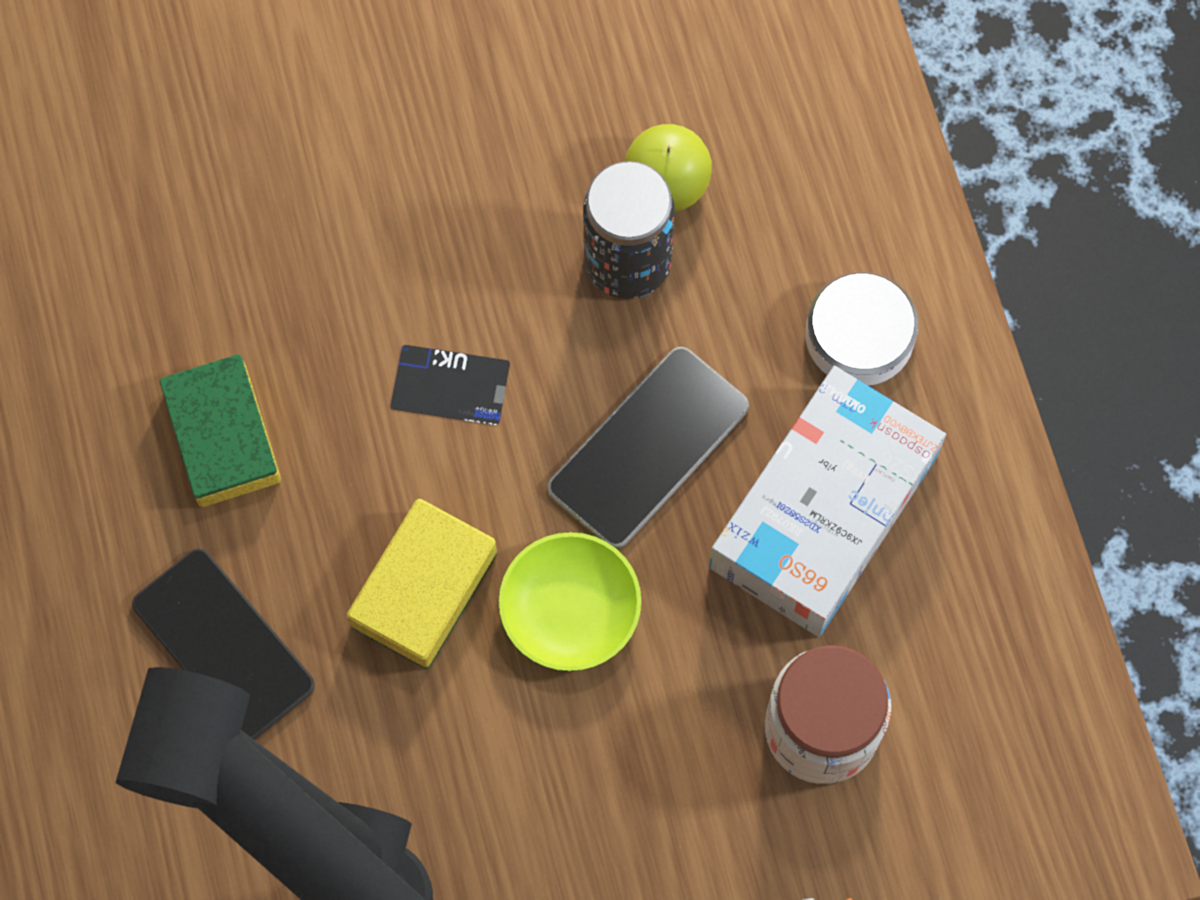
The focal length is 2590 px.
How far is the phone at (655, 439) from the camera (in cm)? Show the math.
Actual span: about 15.9 cm
Opposite edges: (579, 521), (717, 373)
Span in the image = sqrt((717 - 579)^2 + (521 - 373)^2) = 202 px
Distance = focal length * actual span / span in the image = 2590 * 15.9 / 202 = 203.9 cm
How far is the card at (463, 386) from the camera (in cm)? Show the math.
Actual span: about 8.5 cm
Opposite edges: (396, 376), (504, 393)
Span in the image = sqrt((504 - 396)^2 + (393 - 376)^2) = 109 px
Distance = focal length * actual span / span in the image = 2590 * 8.5 / 109 = 202.0 cm
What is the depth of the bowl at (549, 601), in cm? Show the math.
Actual span: about 10.6 cm
Opposite edges: (499, 601), (640, 601)
Span in the image = 640 - 499 = 141 px
Distance = focal length * actual span / span in the image = 2590 * 10.6 / 141 = 194.7 cm
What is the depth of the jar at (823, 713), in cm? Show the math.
Actual span: about 8.4 cm
Opposite edges: (771, 696), (884, 733)
Span in the image = sqrt((884 - 771)^2 + (733 - 696)^2) = 119 px
Distance = focal length * actual span / span in the image = 2590 * 8.4 / 119 = 182.8 cm
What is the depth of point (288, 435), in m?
1.999
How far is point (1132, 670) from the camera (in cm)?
271.7
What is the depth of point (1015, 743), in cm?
192.4
